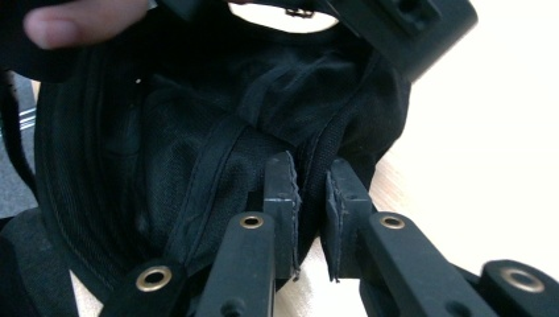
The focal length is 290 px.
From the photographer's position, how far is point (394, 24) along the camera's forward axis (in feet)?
0.252

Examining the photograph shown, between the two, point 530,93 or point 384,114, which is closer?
point 384,114

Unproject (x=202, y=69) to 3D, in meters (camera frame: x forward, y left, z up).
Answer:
(0.200, 0.054, 0.062)

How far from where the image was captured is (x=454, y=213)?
0.159 meters

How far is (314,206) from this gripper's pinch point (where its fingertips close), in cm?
2.0

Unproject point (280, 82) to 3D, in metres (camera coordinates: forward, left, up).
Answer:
(0.174, -0.001, 0.046)

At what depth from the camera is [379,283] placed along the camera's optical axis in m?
0.063

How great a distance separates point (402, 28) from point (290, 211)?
0.058m

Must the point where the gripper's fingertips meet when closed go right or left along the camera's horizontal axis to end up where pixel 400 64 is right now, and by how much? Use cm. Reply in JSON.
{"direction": "right", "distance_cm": 2.5}

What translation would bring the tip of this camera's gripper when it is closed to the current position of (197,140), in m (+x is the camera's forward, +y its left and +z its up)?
(0.029, 0.049, 0.015)

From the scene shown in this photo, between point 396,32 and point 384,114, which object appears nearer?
point 396,32

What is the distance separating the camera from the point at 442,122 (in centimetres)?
20.1

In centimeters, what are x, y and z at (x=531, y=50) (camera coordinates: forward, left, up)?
(25.5, -22.6, 9.6)

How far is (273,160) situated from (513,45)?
11.06 inches

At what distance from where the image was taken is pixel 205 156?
0.129 meters

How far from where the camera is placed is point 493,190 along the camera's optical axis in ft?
0.551

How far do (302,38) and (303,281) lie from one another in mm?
143

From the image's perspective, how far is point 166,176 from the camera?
0.442 feet

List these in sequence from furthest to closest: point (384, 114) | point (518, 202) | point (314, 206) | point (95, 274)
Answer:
point (518, 202)
point (384, 114)
point (95, 274)
point (314, 206)

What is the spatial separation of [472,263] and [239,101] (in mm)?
158

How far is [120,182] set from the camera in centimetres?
16.0

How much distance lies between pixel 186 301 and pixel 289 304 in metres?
0.087

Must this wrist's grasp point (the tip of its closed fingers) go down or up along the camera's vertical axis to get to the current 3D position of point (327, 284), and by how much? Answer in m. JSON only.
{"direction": "down", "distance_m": 0.053}

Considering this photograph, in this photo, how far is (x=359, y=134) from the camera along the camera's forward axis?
0.128 meters

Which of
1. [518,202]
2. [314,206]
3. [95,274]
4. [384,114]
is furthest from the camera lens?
[518,202]

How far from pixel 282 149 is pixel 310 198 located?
0.042 m

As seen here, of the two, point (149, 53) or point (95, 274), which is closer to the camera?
point (95, 274)
